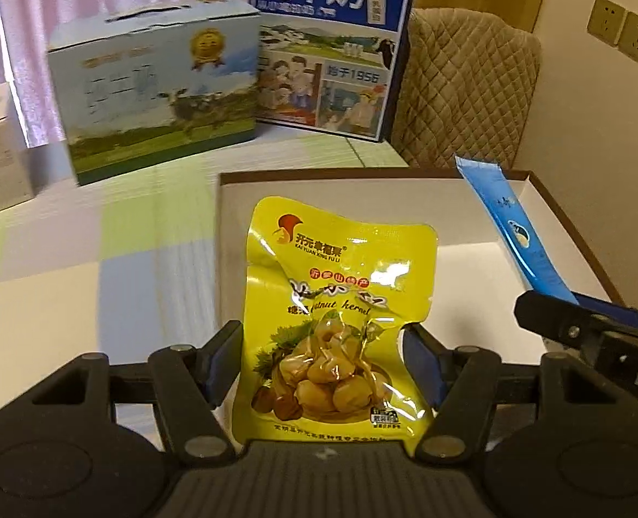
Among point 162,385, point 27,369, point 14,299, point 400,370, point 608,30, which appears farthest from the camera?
point 608,30

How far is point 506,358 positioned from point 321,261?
308 millimetres

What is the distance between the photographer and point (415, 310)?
153mm

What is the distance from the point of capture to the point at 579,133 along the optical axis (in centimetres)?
74.1

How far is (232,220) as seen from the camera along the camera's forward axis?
39.5 centimetres

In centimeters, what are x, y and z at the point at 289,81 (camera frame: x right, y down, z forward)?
(-4.6, -26.6, 56.9)

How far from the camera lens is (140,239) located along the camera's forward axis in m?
0.444

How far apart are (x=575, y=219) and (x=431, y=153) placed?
0.393 meters

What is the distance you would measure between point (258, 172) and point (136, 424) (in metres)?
0.250

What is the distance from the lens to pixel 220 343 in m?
0.127

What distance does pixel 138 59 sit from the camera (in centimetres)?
41.1

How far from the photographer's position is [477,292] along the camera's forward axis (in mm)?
439

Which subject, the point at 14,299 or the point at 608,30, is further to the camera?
the point at 608,30

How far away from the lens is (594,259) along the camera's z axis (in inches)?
12.92

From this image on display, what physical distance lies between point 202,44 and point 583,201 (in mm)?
837

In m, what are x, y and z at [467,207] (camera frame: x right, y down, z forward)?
(0.168, -0.057, 0.439)

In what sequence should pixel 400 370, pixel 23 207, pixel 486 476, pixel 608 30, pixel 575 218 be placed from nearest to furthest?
1. pixel 486 476
2. pixel 400 370
3. pixel 23 207
4. pixel 608 30
5. pixel 575 218

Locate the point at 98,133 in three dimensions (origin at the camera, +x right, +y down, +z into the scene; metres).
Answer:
(-0.285, -0.157, 0.451)

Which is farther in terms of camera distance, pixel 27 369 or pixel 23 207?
pixel 23 207

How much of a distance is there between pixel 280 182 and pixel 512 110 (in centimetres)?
71.7

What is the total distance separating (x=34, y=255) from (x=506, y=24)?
0.919 metres

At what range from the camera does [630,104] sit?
595 mm

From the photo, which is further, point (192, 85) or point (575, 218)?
point (575, 218)
